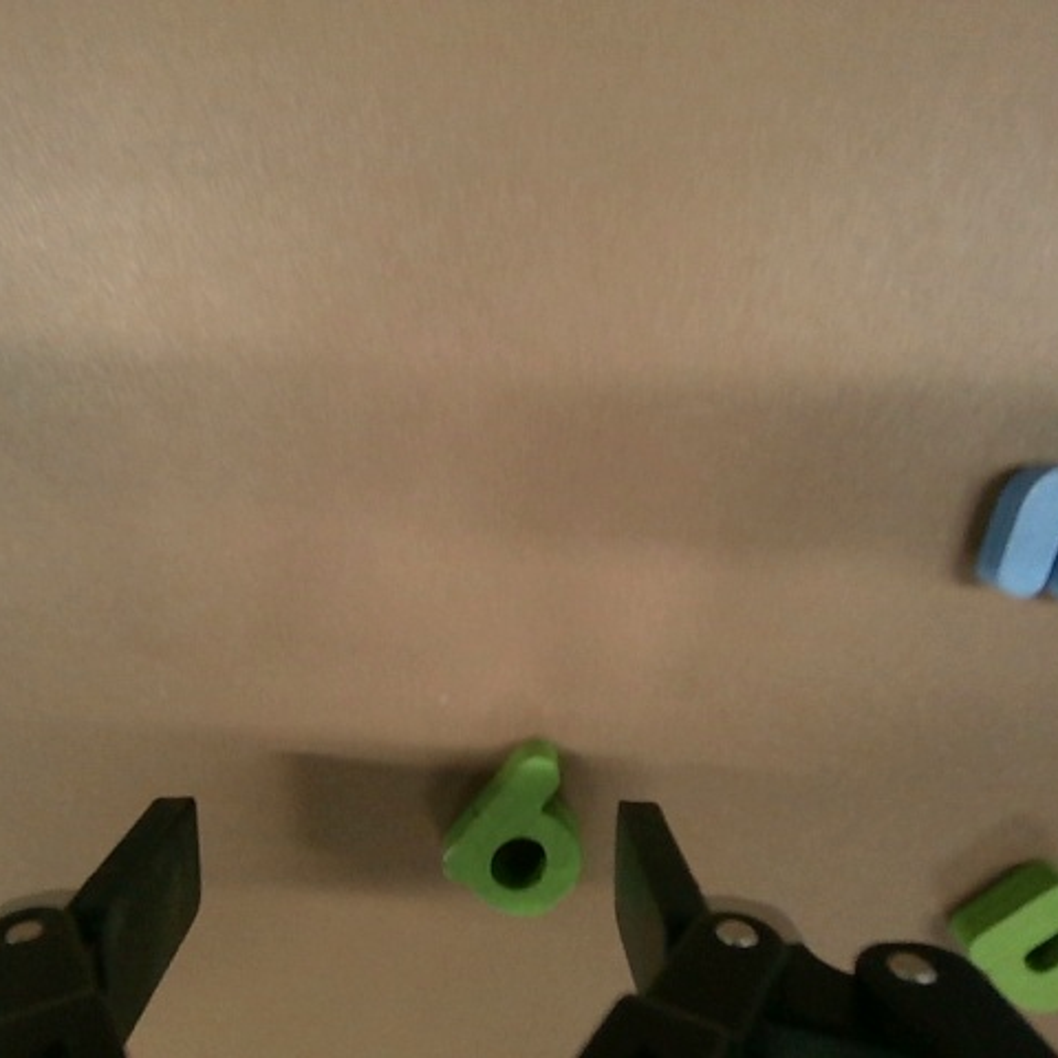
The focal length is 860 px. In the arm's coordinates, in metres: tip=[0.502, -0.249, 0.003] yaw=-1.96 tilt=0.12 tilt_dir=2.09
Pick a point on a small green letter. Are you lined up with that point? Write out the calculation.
Small green letter: pixel (512, 847)
Spot straight below the gripper: (412, 832)
Error right in the image ~ 0.020 m
Error up in the image ~ -0.002 m
Image right, in the arm's axes = (cos(yaw), sin(yaw)) = (cos(-1.96), sin(-1.96)) = (-0.379, -0.925)
Image up, in the arm's axes = (-sin(yaw), cos(yaw)) = (0.925, -0.379)
Move = error right * image right + error up * image up = 0.020 * (-0.379, -0.925) + (-0.002) * (0.925, -0.379) = (-0.009, -0.018) m
New position = tip + move = (0.502, -0.249) + (-0.009, -0.018) = (0.493, -0.267) m
Length of the move = sqrt((-0.009)**2 + (-0.018)**2) = 0.02012 m
Lined up (within 0.02 m)? 0.02012 >= 0.02, so no
